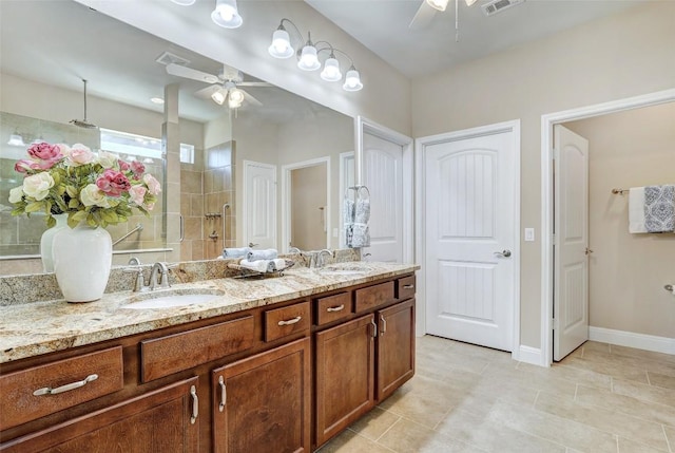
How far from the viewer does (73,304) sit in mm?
1163

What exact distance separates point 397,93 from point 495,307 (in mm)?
2231

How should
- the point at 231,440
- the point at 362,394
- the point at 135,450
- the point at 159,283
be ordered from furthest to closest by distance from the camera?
the point at 362,394 → the point at 159,283 → the point at 231,440 → the point at 135,450

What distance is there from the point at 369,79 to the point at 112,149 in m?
2.15

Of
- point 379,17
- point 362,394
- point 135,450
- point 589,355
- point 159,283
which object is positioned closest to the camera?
point 135,450

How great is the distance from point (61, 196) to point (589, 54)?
342 cm

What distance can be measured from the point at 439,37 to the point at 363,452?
2952 mm

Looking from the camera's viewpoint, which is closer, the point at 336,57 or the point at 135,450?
the point at 135,450

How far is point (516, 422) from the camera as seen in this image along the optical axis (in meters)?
1.92

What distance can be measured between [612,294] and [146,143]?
13.3ft

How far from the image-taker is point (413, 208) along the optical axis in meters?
3.41

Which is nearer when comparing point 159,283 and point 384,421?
point 159,283

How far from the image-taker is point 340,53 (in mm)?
2590

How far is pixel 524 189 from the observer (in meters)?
2.82

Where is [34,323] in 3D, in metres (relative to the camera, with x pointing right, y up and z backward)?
(-0.86, -0.27, -0.94)

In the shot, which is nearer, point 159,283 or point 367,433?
point 159,283

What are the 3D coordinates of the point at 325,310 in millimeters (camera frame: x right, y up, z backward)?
(-58, -403, -1584)

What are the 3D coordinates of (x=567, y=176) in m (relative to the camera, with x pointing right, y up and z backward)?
(1.99, 0.43, -2.87)

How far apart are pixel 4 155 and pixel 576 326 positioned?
4034 mm

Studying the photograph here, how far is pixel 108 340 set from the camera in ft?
2.97

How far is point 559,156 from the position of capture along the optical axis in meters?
2.75

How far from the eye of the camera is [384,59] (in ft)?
9.97

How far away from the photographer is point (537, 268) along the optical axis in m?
2.76
